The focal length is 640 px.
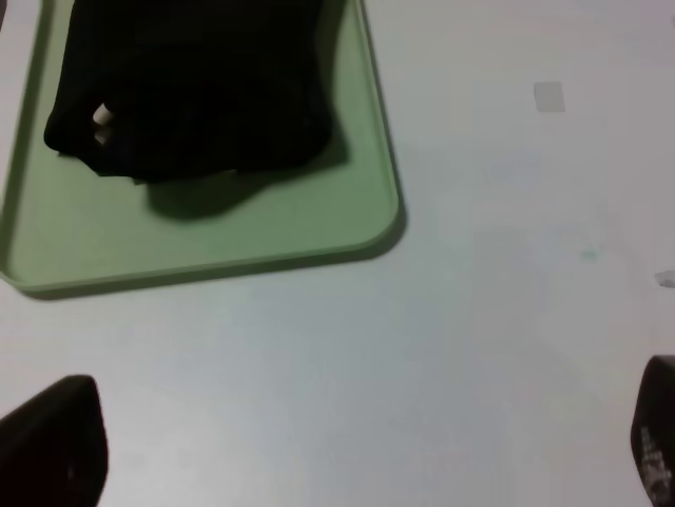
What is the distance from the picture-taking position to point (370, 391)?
33.0 centimetres

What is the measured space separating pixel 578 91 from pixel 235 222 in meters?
0.239

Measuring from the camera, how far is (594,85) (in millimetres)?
425

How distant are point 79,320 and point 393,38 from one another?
0.926 ft

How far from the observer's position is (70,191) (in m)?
0.403

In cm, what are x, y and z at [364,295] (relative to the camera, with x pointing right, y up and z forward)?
(1.6, -2.6, 35.8)

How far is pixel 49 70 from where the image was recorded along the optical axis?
44.8cm

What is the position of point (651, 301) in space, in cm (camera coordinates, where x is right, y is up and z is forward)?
(16.7, -2.8, 34.4)

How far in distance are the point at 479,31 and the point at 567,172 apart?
0.134 m

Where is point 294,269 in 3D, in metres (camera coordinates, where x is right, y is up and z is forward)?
(-0.024, -0.012, 0.369)

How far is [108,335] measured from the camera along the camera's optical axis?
356mm

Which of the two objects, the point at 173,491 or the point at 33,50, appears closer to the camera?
the point at 173,491

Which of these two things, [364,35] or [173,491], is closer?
[173,491]

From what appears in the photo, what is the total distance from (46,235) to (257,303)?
13.8cm

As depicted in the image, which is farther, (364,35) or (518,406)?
(364,35)

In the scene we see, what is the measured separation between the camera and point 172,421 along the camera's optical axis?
0.329 m

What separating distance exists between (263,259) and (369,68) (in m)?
0.157

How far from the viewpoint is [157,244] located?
0.381 metres

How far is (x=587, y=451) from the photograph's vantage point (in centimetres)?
30.8

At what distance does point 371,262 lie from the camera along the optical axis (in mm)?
369

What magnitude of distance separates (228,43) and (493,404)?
232mm
